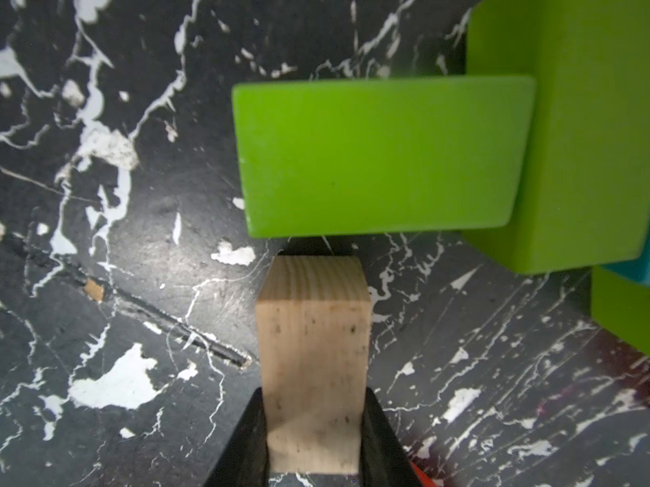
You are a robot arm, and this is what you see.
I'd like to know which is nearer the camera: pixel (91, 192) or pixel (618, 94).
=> pixel (618, 94)
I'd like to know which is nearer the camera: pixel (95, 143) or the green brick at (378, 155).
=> the green brick at (378, 155)
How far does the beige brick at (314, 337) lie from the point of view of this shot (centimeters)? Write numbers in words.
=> seven centimetres
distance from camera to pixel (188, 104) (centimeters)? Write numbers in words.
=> eight centimetres
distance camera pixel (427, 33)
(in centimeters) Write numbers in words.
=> eight centimetres
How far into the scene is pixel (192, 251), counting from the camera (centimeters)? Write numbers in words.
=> nine centimetres
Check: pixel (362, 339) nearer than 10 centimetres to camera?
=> yes
